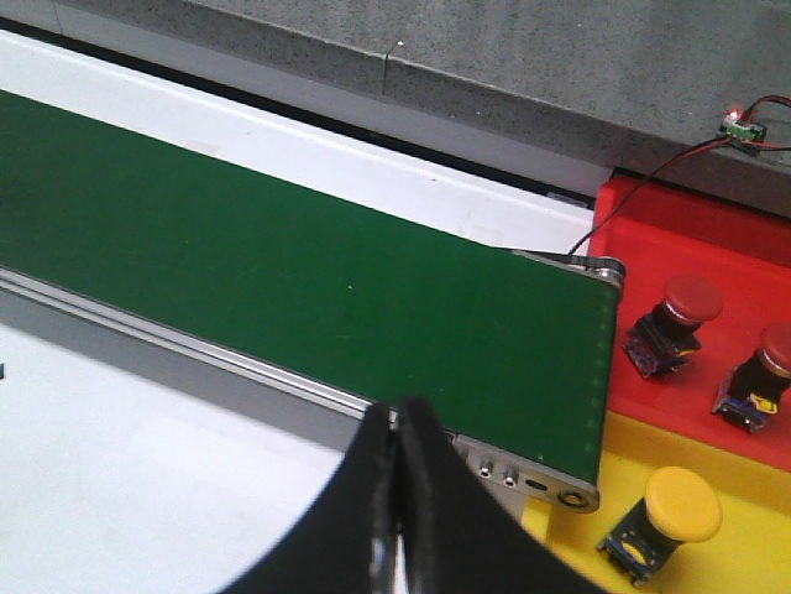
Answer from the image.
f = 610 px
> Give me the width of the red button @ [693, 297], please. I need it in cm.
Best guess: 3.8 cm.
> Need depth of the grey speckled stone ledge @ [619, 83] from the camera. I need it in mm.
542 mm.
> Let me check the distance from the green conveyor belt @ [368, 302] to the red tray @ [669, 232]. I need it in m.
~0.324 m
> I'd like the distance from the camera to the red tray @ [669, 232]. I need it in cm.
The depth is 55.7 cm.
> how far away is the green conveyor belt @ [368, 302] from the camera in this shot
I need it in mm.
Roughly 382 mm.
